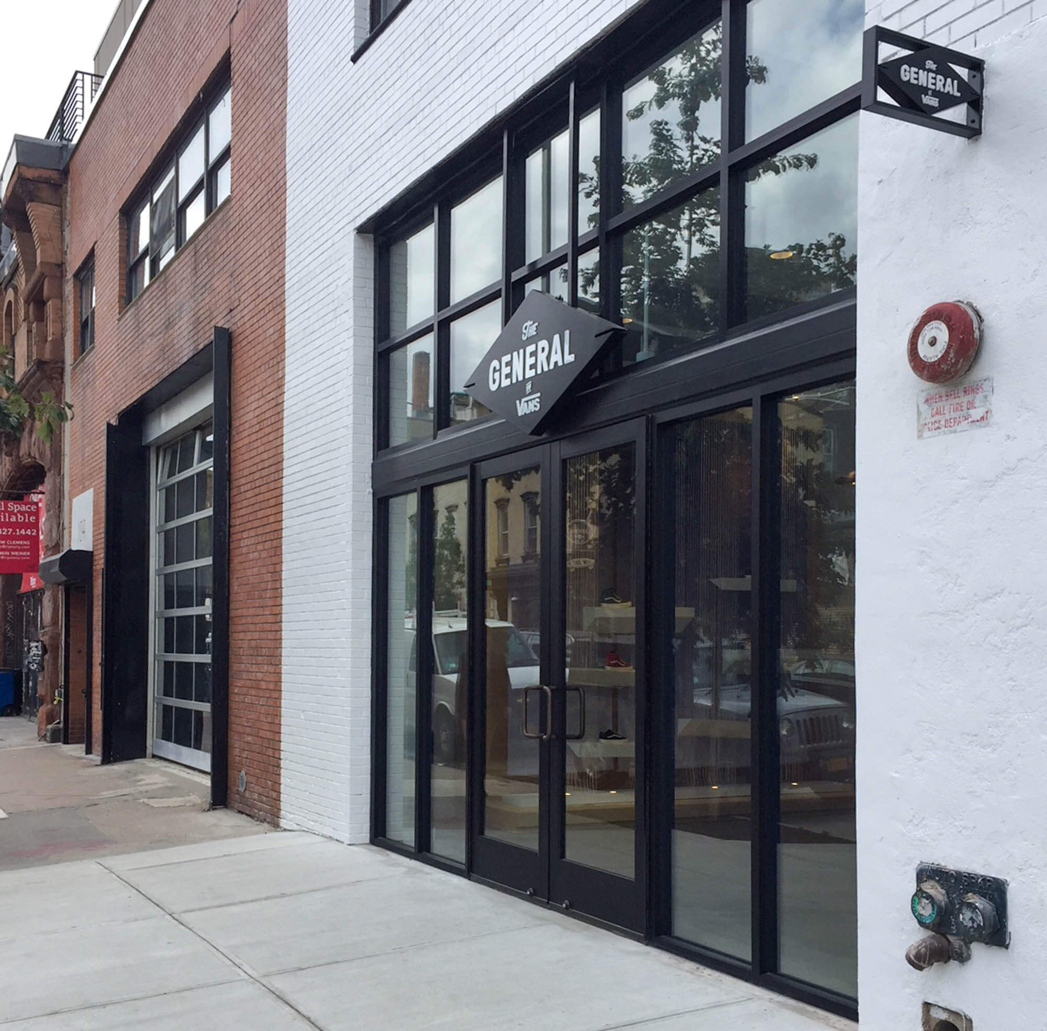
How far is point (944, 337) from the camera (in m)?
4.160
